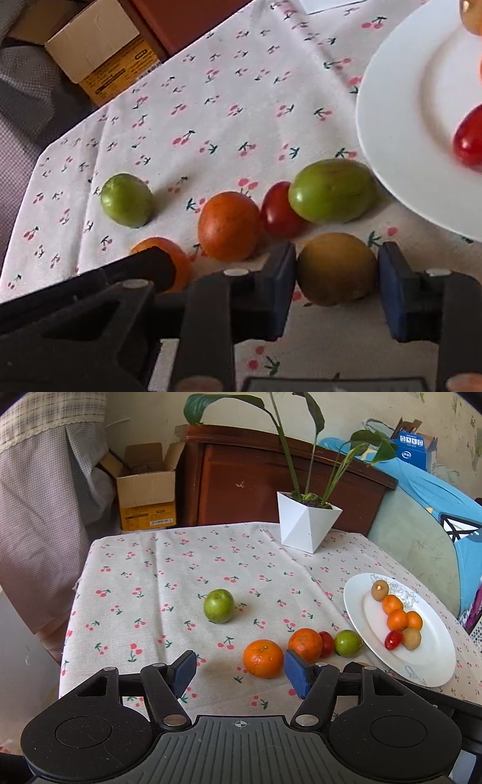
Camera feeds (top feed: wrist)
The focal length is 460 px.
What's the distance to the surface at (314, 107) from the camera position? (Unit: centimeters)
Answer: 25.6 cm
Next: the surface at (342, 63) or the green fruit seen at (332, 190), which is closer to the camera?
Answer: the green fruit seen at (332, 190)
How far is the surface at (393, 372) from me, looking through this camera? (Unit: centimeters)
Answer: 13.9 cm
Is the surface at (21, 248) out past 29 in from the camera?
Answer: no
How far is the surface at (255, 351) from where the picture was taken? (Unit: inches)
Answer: 6.8 in
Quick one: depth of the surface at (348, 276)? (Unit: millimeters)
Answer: 134 mm
